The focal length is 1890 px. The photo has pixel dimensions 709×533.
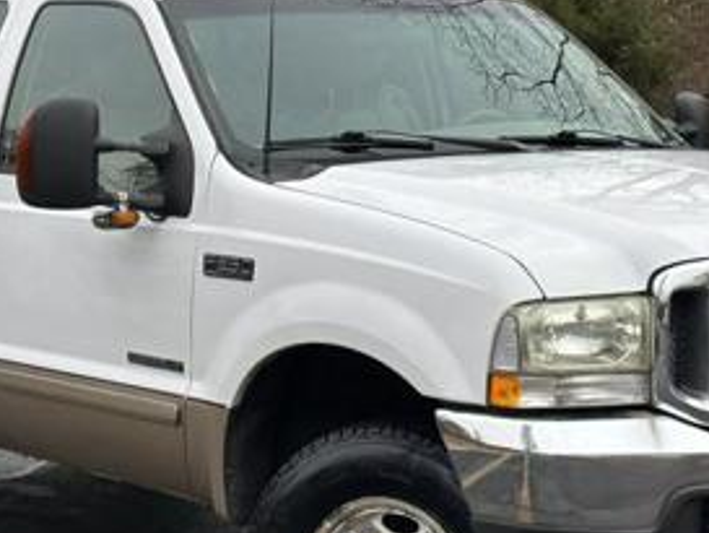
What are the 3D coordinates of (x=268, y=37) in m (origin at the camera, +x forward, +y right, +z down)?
(5.69, -0.26, -0.69)

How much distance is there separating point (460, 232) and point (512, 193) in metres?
0.30

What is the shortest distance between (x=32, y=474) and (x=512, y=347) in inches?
172

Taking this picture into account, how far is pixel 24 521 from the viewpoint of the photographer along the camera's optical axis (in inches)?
293

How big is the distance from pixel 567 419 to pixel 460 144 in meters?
1.32

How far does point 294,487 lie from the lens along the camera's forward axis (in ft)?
15.8

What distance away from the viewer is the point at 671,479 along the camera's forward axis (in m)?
4.26

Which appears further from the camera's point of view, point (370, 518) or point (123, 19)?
point (123, 19)

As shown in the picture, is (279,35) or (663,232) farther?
(279,35)

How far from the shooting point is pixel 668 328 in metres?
4.35

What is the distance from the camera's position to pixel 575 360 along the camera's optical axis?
4346 mm

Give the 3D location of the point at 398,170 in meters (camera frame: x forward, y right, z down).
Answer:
(5.02, 0.12, -0.26)

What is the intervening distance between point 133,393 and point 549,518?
1.52 metres

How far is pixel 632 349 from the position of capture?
434cm

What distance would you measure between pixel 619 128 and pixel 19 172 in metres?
1.94

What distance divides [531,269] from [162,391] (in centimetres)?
135

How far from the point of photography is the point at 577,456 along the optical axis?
4.28 meters

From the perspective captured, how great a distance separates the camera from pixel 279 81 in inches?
218

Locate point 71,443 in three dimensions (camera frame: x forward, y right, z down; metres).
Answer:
(5.64, -0.84, 0.52)

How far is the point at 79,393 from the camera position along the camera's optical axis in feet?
18.1

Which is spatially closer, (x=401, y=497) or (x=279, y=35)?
(x=401, y=497)
